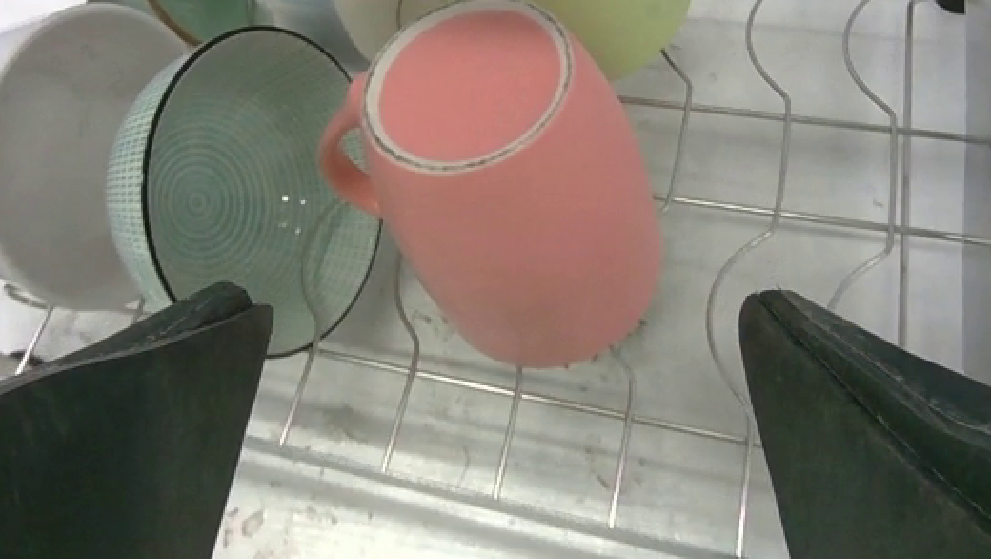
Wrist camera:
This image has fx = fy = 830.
In the image, the white bowl @ 37,96 is, relative to the pink mug, on the left.
The white bowl @ 37,96 is the target; the vertical direction the pink mug needs to travel in the image is up.
